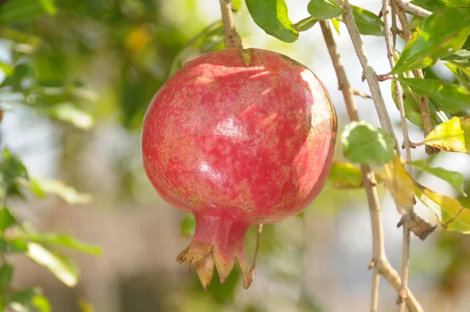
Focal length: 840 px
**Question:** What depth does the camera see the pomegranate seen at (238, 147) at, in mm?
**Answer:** 364 millimetres

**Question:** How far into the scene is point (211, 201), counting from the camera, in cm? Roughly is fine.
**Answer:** 38 centimetres

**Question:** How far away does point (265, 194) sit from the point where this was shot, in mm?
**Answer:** 371 millimetres

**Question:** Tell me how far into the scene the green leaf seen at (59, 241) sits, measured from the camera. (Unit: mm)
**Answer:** 527 millimetres

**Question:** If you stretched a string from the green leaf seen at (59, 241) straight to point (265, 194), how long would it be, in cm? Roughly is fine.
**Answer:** 20 centimetres

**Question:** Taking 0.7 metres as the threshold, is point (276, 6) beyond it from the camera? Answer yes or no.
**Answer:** no

